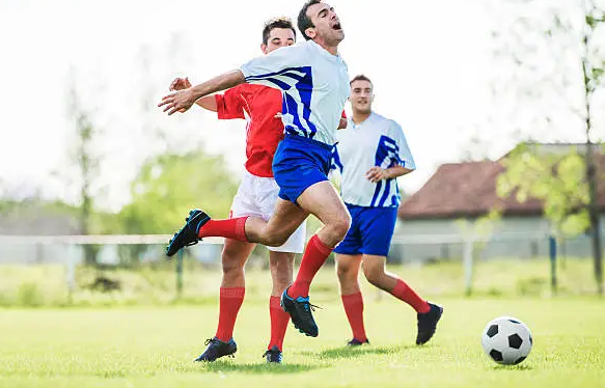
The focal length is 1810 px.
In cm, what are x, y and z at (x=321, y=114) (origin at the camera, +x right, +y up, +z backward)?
(13, 54, -1220)

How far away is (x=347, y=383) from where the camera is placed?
31.6ft

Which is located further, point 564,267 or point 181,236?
point 564,267

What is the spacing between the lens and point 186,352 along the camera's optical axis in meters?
15.2

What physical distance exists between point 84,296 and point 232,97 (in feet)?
83.7

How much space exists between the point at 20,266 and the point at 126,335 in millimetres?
21075

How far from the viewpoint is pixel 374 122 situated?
1781 centimetres

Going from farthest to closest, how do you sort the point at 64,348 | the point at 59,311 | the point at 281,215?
the point at 59,311 > the point at 64,348 > the point at 281,215

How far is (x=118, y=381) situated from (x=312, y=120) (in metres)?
2.77

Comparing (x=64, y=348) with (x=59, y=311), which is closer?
(x=64, y=348)

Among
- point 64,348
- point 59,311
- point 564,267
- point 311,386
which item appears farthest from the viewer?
point 564,267

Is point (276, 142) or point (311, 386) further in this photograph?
point (276, 142)

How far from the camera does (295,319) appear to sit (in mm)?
11806

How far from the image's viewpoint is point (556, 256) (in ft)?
146

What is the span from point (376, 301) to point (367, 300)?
23.0 inches

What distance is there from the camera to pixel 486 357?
13740 millimetres

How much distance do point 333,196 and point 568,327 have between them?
35.9ft

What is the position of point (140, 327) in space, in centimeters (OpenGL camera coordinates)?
(-223, -184, -2496)

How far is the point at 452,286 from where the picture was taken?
44.7 meters

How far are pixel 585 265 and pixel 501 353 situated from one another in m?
38.2

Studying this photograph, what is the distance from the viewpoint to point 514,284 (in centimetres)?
4483

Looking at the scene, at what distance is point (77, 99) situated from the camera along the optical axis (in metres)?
77.8

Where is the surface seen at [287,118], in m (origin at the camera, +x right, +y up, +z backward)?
(-0.10, 0.51, -12.15)
